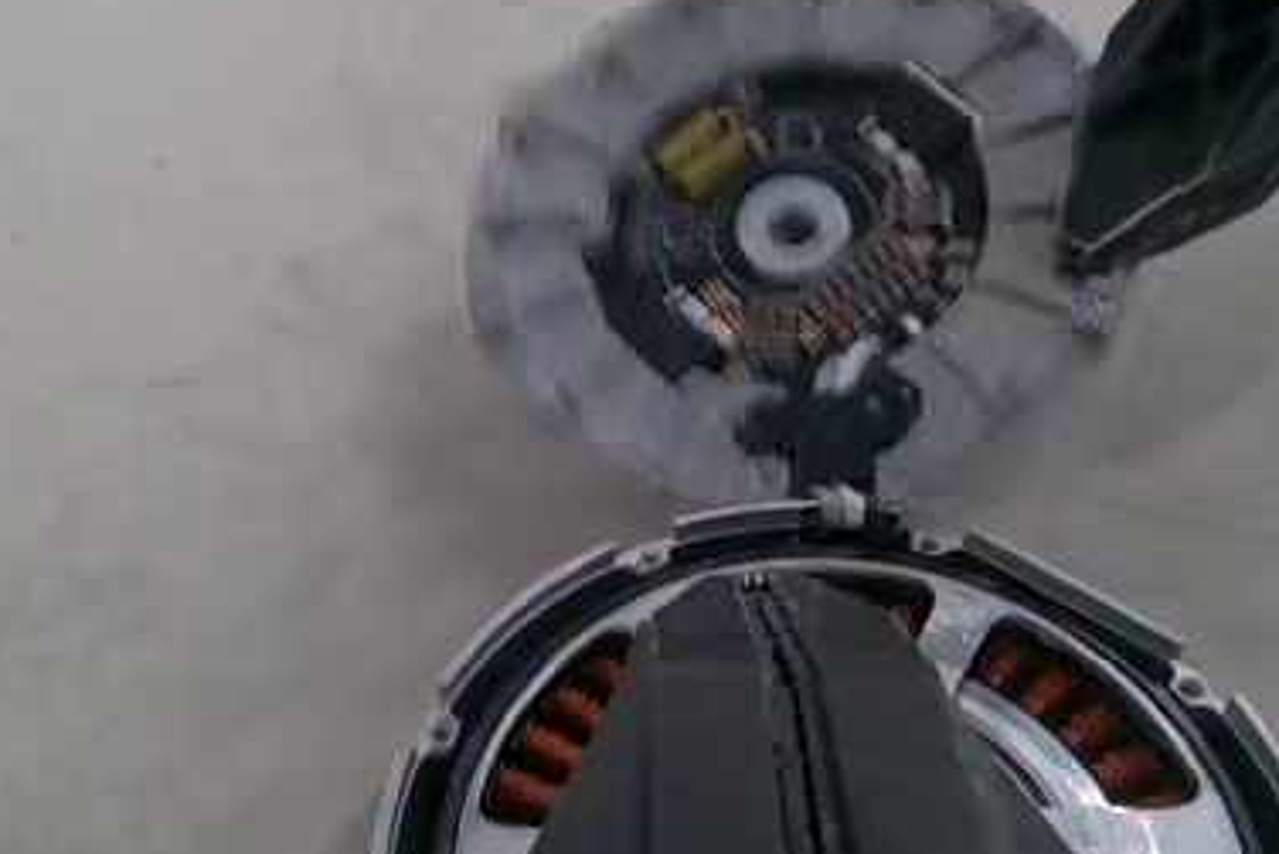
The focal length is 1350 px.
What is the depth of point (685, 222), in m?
0.181
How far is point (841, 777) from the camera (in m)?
0.069
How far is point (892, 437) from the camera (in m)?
0.173
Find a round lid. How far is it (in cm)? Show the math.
Pixel: (773, 229)
Opposite edges: (469, 231), (1061, 218)
Size in pixels = sqrt((1061 - 469)**2 + (231 - 218)**2) = 592 px
Actual size ~ 7.9 cm
Depth = focal length * actual size / size in pixels = 1350 * 7.9 / 592 = 18.0 cm
